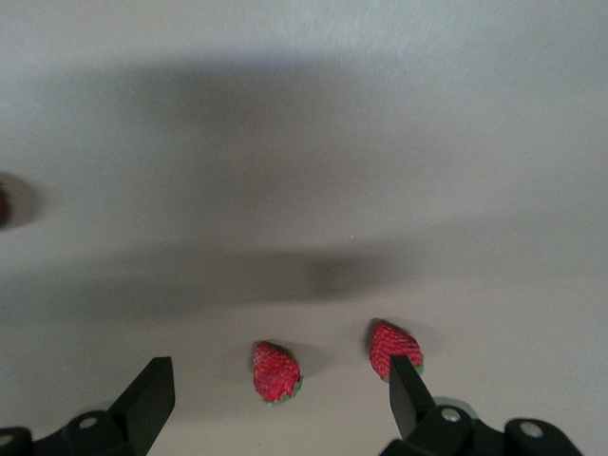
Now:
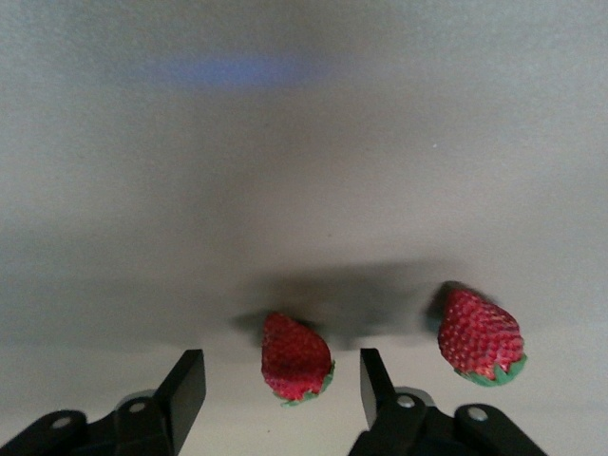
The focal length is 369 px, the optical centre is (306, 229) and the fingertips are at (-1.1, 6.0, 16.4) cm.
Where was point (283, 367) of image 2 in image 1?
[267, 378]
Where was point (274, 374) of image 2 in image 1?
[261, 383]
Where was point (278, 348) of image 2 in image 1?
[263, 362]
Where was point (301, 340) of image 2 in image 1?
[280, 359]
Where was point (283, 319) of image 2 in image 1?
[267, 344]
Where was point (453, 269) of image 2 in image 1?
[376, 310]
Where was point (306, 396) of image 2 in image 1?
[283, 397]
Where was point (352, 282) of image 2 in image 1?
[312, 320]
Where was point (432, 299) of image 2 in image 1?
[365, 330]
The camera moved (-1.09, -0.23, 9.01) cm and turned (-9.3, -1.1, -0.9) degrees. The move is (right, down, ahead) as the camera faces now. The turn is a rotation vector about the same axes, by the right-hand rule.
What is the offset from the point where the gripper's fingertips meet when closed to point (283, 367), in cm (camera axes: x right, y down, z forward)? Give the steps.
Match in image 1: (267, 378)
Lens distortion: small
With the camera's turn undone = (267, 378) rotated by (9.3, 1.1, 0.9) degrees = (274, 311)
Parallax in y = 311 - 367 = -56 px
Pixels from centre = 311 - 229 = 82 px
Depth = (focal length · move down - pixels from centre · move ahead) / parallax = (369 · (-0.23) - 82 · 9.01) / (-56) = (-84.87 - 738.82) / (-56) = -823.69 / (-56) = 14.7 cm
Right of the camera = (x - centre x) · depth / focal length = (283 - 306) · 14.7 / 369 = -0.9 cm
Down from the camera = (y - centre y) · depth / focal length = (367 - 229) · 14.7 / 369 = 5.5 cm
Offset = (right, down, depth) - fingertips = (-0.9, 5.5, 14.7) - (-1.1, 6.0, 16.4) = (0.2, -0.5, -1.7) cm
Between the fingers? yes
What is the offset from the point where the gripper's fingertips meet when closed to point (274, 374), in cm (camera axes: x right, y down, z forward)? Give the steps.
Match in image 1: (261, 383)
Lens distortion: small
With the camera's turn undone = (261, 383) rotated by (9.3, 1.1, 0.9) degrees = (268, 316)
Parallax in y = 316 - 374 = -58 px
Pixels from centre = 316 - 229 = 87 px
Depth = (focal length · move down - pixels from centre · move ahead) / parallax = (369 · (-0.23) - 87 · 9.01) / (-58) = (-84.87 - 783.87) / (-58) = -868.74 / (-58) = 15.0 cm
Right of the camera = (x - centre x) · depth / focal length = (274 - 306) · 15.0 / 369 = -1.3 cm
Down from the camera = (y - centre y) · depth / focal length = (374 - 229) · 15.0 / 369 = 5.9 cm
Offset = (right, down, depth) - fingertips = (-1.3, 5.9, 15.0) - (-1.1, 6.0, 16.4) = (-0.2, -0.1, -1.4) cm
Between the fingers? yes
